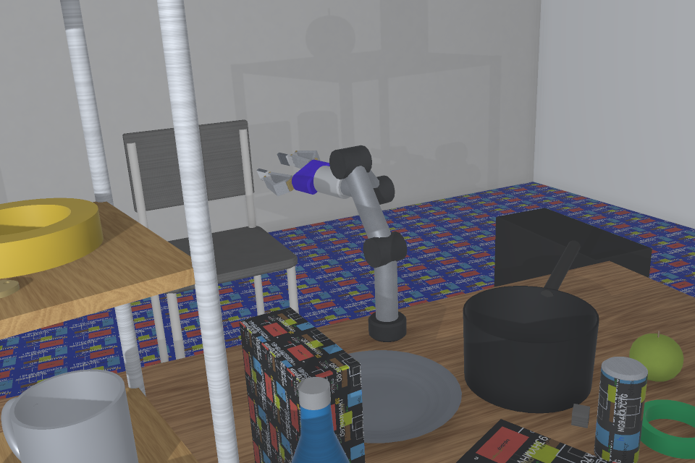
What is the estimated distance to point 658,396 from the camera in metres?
0.967

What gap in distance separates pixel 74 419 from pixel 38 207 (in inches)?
6.79

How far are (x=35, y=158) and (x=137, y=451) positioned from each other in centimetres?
295.0

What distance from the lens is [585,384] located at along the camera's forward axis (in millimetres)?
957

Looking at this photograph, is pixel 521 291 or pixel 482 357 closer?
pixel 482 357

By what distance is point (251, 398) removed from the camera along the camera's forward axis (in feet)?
2.660

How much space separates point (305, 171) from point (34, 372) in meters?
1.624

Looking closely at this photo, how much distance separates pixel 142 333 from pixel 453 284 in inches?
53.44

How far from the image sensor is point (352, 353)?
3.574 ft

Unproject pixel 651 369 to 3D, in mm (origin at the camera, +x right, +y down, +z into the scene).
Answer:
(455, 207, 978)

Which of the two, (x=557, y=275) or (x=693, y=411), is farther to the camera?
(x=557, y=275)

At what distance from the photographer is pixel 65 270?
437 millimetres

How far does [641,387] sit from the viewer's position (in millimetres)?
785

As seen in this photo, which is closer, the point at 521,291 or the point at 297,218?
the point at 521,291

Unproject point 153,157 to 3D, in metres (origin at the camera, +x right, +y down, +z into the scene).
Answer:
(-0.648, -0.247, 2.175)

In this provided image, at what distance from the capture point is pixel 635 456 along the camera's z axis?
2.690 ft

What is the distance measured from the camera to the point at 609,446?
0.817 metres
